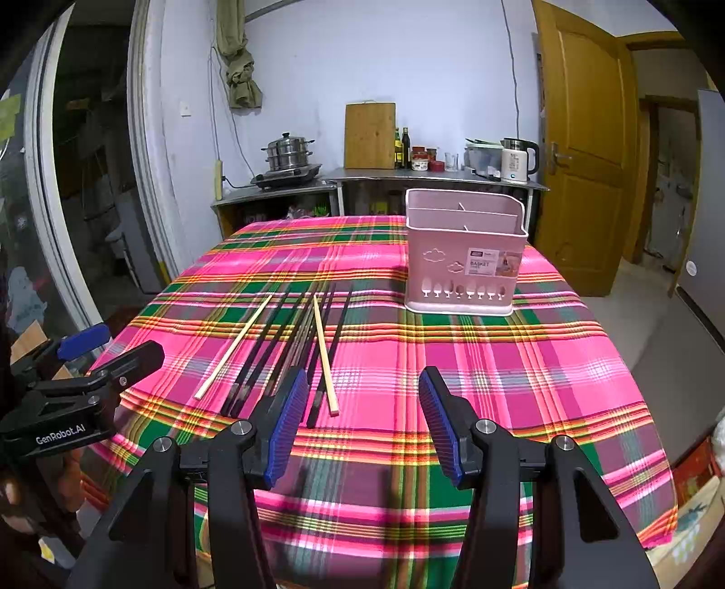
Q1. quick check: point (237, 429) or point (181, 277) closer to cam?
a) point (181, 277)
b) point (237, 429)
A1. b)

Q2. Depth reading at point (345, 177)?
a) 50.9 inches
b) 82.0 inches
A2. a)

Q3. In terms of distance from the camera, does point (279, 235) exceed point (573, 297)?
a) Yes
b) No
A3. a)

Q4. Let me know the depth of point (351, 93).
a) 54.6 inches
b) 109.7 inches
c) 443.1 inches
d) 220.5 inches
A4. a)

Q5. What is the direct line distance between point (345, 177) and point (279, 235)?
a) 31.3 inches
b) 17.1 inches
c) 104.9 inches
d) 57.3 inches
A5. a)

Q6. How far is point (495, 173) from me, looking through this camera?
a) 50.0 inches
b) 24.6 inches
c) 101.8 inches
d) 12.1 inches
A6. a)

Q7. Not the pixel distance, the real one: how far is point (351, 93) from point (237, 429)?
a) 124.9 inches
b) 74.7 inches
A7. b)

